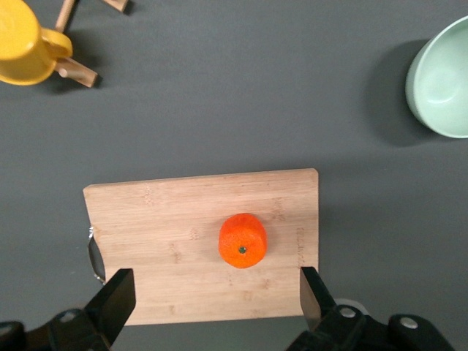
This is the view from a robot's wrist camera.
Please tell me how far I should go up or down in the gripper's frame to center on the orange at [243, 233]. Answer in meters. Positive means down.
0.024

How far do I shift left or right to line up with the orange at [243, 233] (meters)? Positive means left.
-0.019

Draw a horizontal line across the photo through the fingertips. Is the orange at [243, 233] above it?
yes

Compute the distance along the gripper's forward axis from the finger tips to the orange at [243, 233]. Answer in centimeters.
19.2

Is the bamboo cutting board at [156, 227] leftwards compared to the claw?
yes

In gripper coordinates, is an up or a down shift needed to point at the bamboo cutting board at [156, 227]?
down

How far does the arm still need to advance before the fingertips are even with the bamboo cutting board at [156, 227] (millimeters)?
248

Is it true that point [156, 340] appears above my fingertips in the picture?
no

